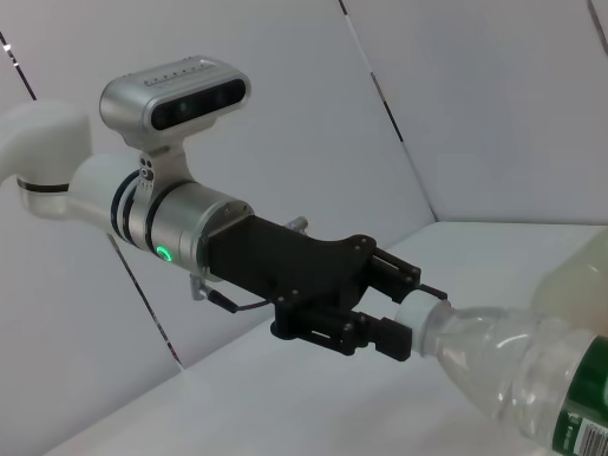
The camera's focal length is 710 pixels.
Q1. How far from the camera would you say the point at <559, 372> is?
(A) 0.331 m
(B) 0.587 m
(C) 0.187 m
(D) 0.105 m
A1. A

Q2. Depth of the fruit plate at <590, 271> from the viewer?
(A) 2.122 m
(B) 0.816 m
(C) 1.316 m
(D) 0.506 m
A2. D

Q3. For this image, is the desk at <301, 434> less than 0.2 m away from the camera?
(A) Yes
(B) No
A3. B

Q4. Along the viewing direction, how far away is the bottle at <559, 376>?
(A) 0.170 m
(B) 0.087 m
(C) 0.045 m
(D) 0.331 m
A4. D

Q5. Say the depth of the point at <257, 253>.
(A) 0.432 m
(B) 0.223 m
A5. A

Q6. Distance, the desk at <301, 434> to the fruit plate at <590, 271>?
(A) 0.536 m
(B) 2.244 m
(C) 0.262 m
(D) 1.097 m
A6. C

Q7. What depth would a depth sensor at the camera report for the point at <64, 398>?
(A) 0.870 m
(B) 0.543 m
A7. A

Q8. What depth would a depth sensor at the camera report for the point at <61, 344>?
(A) 0.866 m
(B) 0.545 m
A8. A

